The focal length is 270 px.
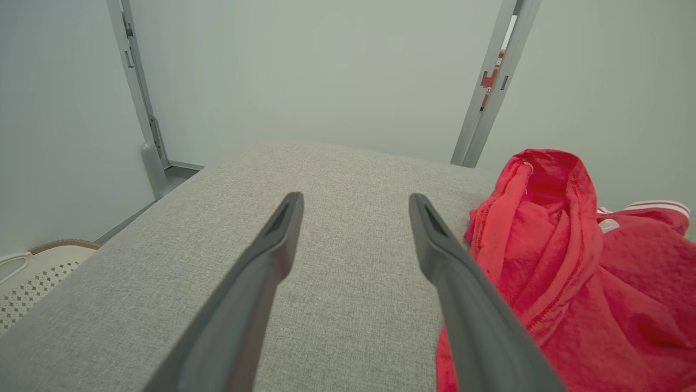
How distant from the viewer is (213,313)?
0.196 ft

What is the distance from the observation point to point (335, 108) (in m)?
0.756

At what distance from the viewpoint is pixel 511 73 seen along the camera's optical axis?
2.103ft

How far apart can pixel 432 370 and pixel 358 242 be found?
126 mm

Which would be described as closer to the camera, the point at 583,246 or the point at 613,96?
the point at 583,246

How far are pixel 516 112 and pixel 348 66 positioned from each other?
455 millimetres

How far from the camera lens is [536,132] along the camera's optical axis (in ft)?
2.281

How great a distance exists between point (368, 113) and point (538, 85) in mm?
428

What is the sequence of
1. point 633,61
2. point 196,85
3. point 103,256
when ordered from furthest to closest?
point 196,85, point 633,61, point 103,256

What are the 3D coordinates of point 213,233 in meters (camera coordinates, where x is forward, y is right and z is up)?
(0.271, -0.138, -0.048)

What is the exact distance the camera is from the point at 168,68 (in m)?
0.773

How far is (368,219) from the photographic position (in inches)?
11.96

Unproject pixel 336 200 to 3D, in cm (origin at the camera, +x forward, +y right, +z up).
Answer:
(33.1, -1.3, -1.6)

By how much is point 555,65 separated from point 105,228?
113.7 centimetres

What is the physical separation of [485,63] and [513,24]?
9.8 cm

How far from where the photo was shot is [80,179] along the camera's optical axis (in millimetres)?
528

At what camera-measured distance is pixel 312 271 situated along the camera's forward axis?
0.239 m

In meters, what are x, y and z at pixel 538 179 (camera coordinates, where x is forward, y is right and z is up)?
(0.306, 0.224, 0.008)

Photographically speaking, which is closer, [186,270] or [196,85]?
[186,270]

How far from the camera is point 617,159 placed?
27.19 inches

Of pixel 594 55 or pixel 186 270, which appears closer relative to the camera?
pixel 186 270

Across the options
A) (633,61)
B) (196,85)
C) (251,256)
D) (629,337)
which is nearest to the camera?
(251,256)

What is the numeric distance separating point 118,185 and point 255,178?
48.7 centimetres
